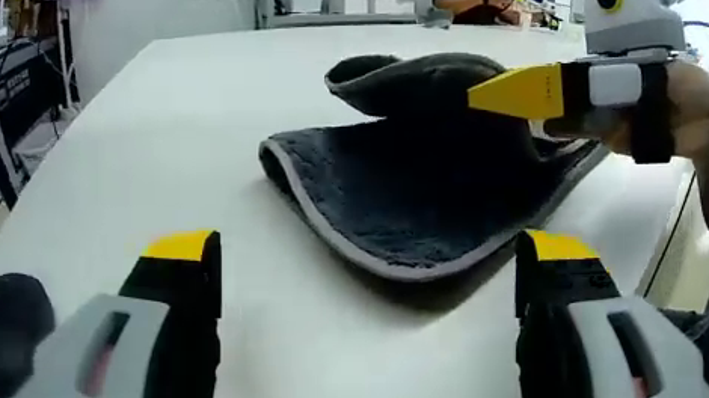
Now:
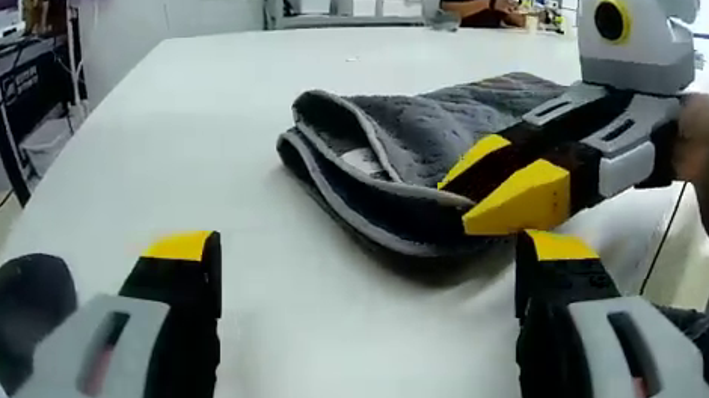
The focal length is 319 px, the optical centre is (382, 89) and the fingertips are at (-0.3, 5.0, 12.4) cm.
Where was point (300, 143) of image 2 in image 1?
[281, 152]
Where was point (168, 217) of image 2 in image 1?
[152, 225]
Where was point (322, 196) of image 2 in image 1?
[303, 212]
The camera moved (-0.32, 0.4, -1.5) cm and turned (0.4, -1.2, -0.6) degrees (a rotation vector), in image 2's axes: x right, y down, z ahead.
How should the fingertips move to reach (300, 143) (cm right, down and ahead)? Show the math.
Same point in image 1: (281, 152)
Lens distortion: too large to triangulate
Depth ~ 21.3 cm
Right of the camera ~ -5.7 cm
Down from the camera ~ 3.8 cm
Offset = (right, down, depth) - fingertips = (-5.7, 3.8, 21.3) - (-0.3, 5.0, 12.4) = (-5.4, -1.2, 8.9) cm
Would closing now pinch that exact spot? no
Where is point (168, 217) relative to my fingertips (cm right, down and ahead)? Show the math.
Same point in image 1: (152, 225)
Lens distortion: too large to triangulate
Depth ~ 17.0 cm
Right of the camera ~ -14.8 cm
Down from the camera ~ 8.9 cm
Offset = (right, down, depth) - fingertips = (-14.8, 8.9, 17.0) - (-0.3, 5.0, 12.4) = (-14.5, 3.9, 4.6) cm
Would closing now pinch that exact spot? no
